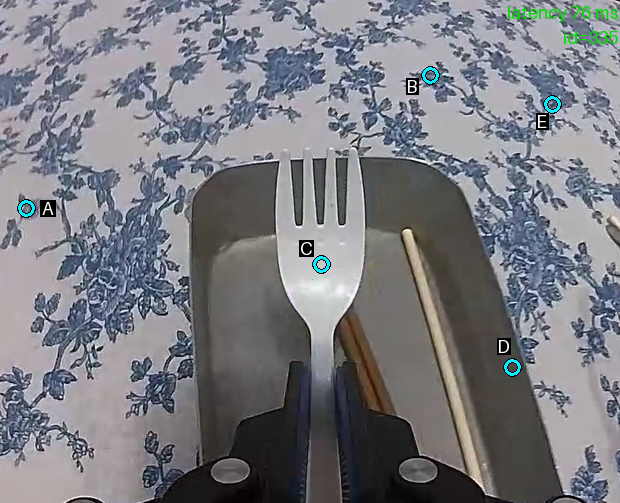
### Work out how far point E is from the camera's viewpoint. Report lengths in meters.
~0.360 metres.

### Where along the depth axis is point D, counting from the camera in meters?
~0.177 metres.

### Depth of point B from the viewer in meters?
~0.359 metres.

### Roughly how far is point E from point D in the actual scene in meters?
~0.280 metres.

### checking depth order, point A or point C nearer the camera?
Point C.

